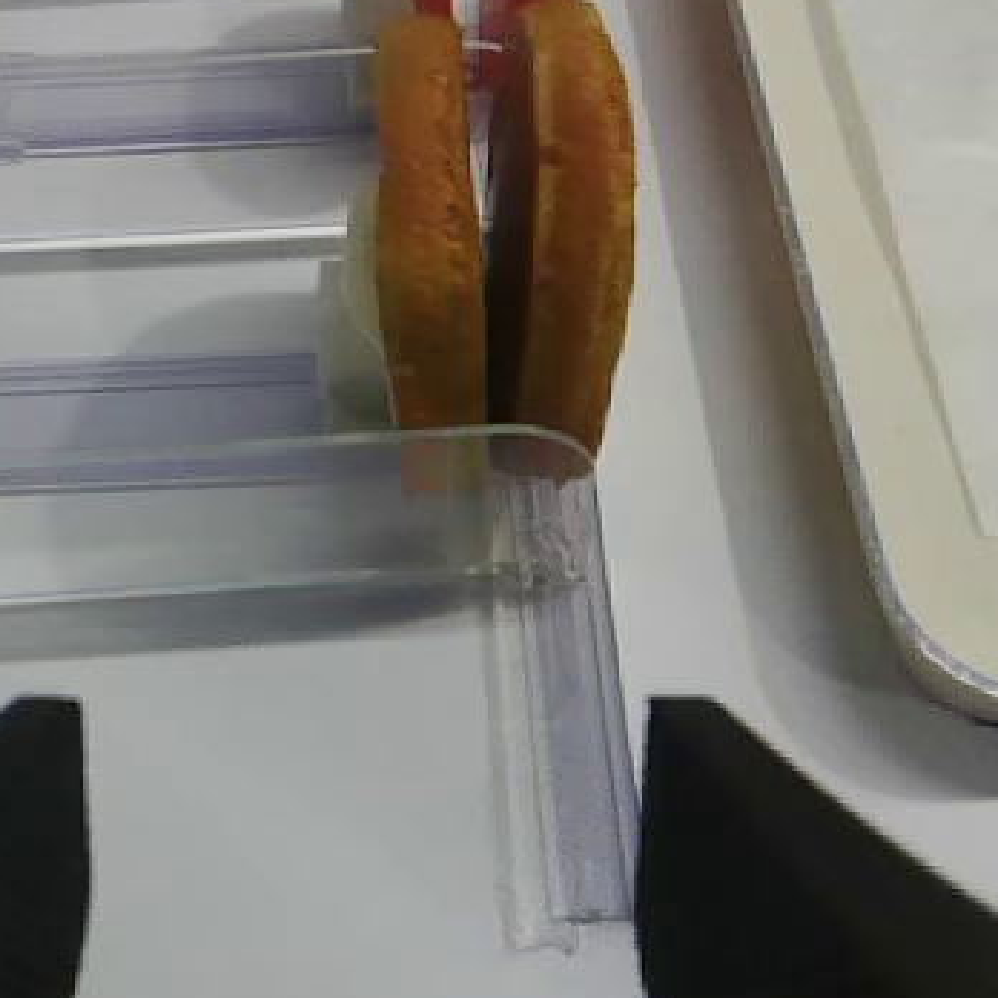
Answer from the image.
Tell me if the bun halves at 503,207 is further right than the fingers.
Answer:
yes
Should the arm shift up or down, in the image from its camera, to be aimed at the bun halves at 503,207?
Answer:
up
How much more must the gripper move forward for its fingers to be level with the bun halves at 503,207, in centimeters?
Answer:
about 17.9 cm
